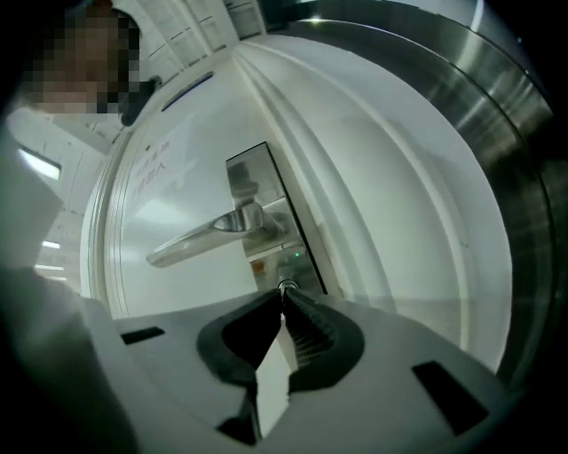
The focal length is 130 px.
Tell me the distance from the viewpoint to the spot at (262, 105).
roughly 200 mm

Taking depth into account, what's the distance between the spot at (383, 204) and the spot at (259, 201)?
roughly 126 mm

Quick one: the spot at (259, 201) nearer the lens than the spot at (360, 127)?
nope

Determine whether the spot at (389, 227) or the spot at (312, 209) is closer to the camera.
the spot at (389, 227)

Determine the distance from the spot at (250, 122) to the spot at (262, 105).
roughly 44 mm

Camera-to-spot at (383, 204) range?
roughly 91 mm

distance camera the spot at (250, 122)
roughly 201 mm

how far is the spot at (389, 227) from the spot at (312, 209) in real life
roughly 76 mm

